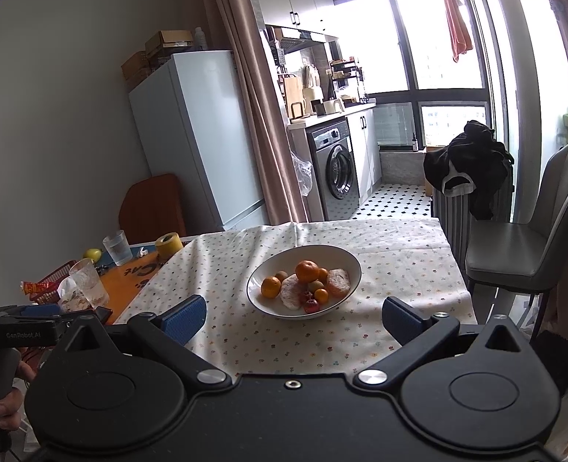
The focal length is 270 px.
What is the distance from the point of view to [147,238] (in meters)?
1.347

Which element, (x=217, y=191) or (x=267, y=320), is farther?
(x=217, y=191)

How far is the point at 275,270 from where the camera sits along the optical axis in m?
0.555

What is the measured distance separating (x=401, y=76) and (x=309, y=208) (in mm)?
1833

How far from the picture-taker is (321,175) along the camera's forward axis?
1949mm

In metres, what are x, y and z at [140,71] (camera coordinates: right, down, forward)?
(-0.784, -0.858, 1.152)

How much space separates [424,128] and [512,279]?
2.264 meters

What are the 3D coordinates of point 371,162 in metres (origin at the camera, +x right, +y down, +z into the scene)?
(0.895, -0.706, 2.657)

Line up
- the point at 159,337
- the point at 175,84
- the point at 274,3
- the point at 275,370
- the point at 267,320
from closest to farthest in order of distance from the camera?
the point at 159,337, the point at 275,370, the point at 267,320, the point at 175,84, the point at 274,3

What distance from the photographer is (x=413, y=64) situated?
2172 millimetres

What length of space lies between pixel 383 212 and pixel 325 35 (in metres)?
1.776

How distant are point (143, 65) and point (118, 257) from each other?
103.2cm

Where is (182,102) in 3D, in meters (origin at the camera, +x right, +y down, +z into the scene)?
(-0.461, -0.574, 1.081)

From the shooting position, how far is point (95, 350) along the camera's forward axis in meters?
0.058

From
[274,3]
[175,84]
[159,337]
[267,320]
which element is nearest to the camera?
[159,337]

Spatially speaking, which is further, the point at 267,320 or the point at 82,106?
the point at 82,106

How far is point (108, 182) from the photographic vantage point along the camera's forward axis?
1.308 metres

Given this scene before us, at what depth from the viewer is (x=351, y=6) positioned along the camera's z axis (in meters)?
2.170

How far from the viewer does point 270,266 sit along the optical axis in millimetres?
557

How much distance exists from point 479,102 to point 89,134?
3138 millimetres

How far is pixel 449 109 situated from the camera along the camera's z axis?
2.227 meters

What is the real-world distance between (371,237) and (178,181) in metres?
1.084
